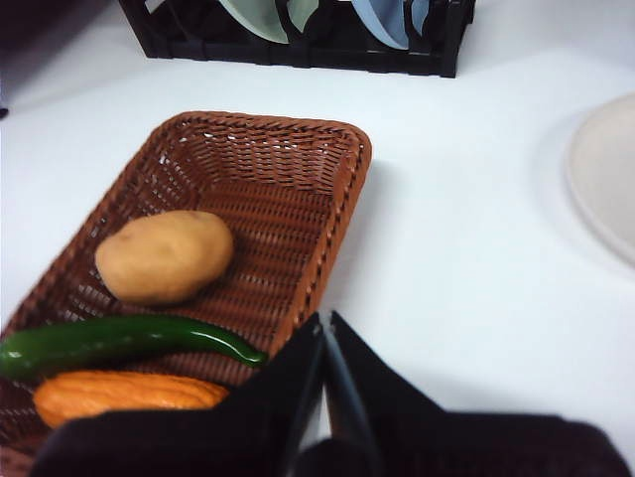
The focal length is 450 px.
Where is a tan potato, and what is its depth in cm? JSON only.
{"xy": [165, 255], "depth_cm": 29.7}
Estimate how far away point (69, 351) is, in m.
0.269
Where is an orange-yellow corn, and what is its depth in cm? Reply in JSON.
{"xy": [124, 393], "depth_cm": 25.2}
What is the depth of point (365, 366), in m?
0.096
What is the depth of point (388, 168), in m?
0.416
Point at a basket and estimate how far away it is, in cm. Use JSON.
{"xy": [288, 168], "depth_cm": 38.8}
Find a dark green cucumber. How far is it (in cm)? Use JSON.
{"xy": [118, 340], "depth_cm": 28.4}
